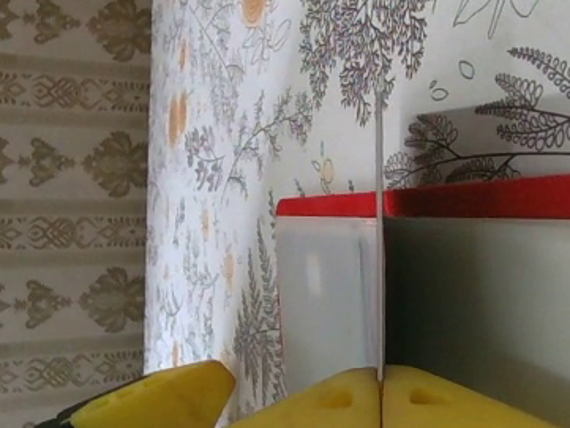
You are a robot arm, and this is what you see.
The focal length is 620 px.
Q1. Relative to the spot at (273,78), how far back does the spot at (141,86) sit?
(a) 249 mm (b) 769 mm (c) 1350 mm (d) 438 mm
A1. (d)

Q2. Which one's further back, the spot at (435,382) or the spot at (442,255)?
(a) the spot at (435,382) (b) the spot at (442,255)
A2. (b)

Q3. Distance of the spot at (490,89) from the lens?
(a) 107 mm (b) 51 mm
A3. (a)

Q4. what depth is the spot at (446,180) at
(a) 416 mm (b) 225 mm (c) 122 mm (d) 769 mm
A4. (c)

